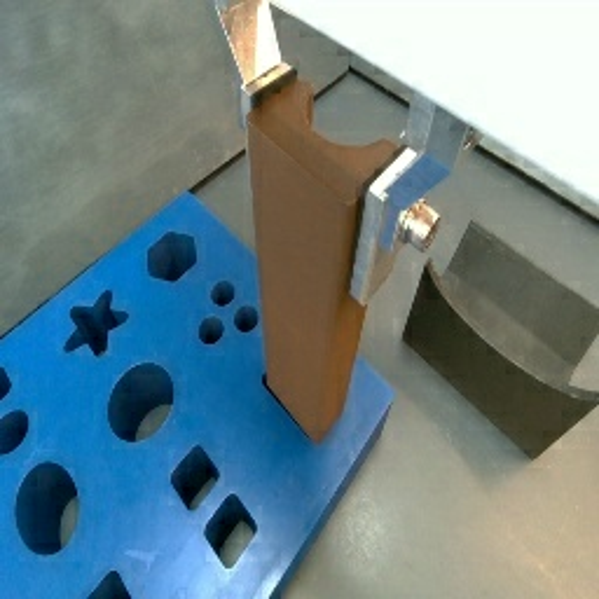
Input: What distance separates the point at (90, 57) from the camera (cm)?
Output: It's roughly 34.1 cm from the lens.
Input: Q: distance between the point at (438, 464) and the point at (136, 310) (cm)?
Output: Roughly 23.7 cm in a straight line.
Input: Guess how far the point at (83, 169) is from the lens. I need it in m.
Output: It's about 0.348 m away.
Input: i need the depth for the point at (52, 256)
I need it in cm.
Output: It's about 33.6 cm away.
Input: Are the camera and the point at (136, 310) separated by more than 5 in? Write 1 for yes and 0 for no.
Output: 1
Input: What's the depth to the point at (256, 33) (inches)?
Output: 5.1 in, roughly.
